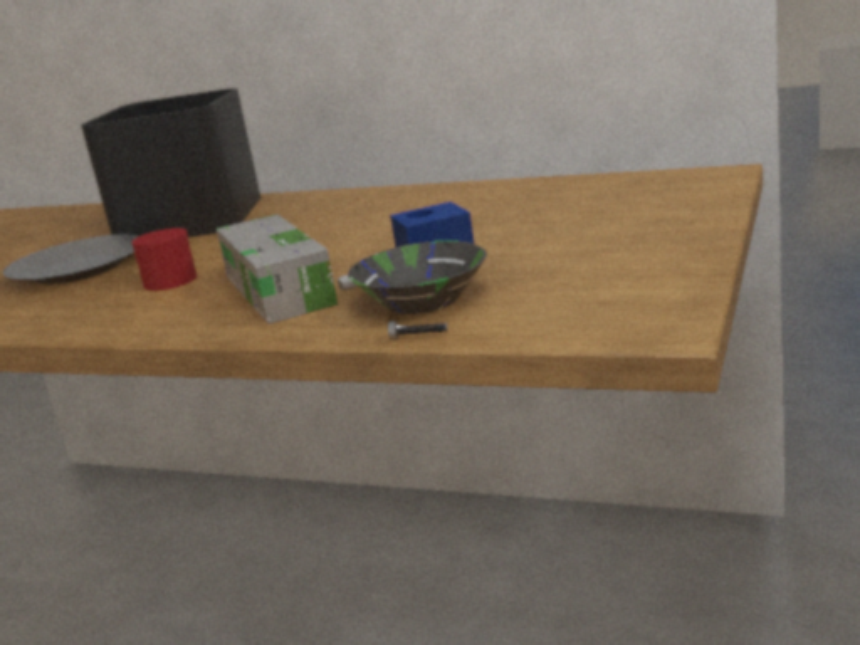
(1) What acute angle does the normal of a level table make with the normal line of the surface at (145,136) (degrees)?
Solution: Approx. 90°.
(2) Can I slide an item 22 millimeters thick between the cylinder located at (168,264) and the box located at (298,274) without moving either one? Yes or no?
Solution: Yes.
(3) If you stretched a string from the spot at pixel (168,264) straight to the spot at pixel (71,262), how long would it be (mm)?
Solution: Approx. 232 millimeters.
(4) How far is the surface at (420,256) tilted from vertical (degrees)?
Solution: Approx. 40°.
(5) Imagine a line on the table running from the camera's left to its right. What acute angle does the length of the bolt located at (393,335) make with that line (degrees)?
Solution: Approx. 11°.
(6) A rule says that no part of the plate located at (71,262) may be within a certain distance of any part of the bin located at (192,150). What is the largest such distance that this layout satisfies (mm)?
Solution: Approx. 8 millimeters.
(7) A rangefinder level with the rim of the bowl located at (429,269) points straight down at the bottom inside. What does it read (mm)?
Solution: Approx. 27 millimeters.
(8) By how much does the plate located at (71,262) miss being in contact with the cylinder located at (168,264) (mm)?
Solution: Approx. 64 millimeters.
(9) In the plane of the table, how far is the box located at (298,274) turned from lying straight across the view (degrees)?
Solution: Approx. 67°.
